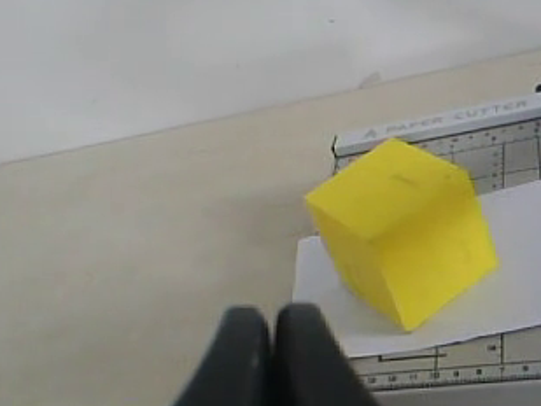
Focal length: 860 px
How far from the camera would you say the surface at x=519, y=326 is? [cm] 39.5 cm.
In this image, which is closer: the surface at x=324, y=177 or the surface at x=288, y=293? The surface at x=288, y=293.
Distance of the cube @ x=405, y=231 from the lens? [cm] 39.4 cm.
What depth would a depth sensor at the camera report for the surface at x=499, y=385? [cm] 37.6 cm.
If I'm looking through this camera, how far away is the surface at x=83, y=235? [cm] 71.5 cm.
